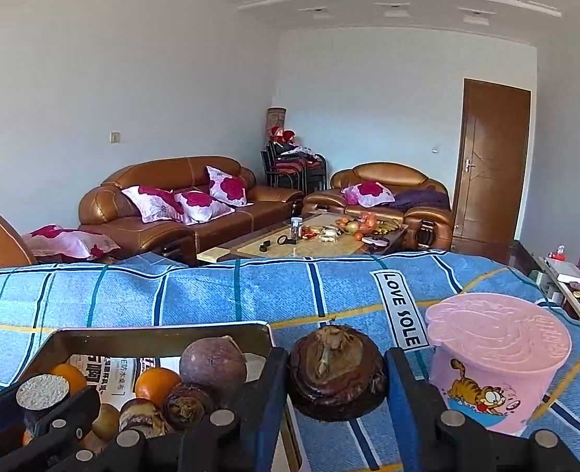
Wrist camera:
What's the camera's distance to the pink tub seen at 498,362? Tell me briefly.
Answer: About 0.14 meters from the camera.
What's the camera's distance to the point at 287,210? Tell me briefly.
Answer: About 3.29 meters from the camera.
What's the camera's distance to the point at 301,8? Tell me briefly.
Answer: About 3.30 meters from the camera.
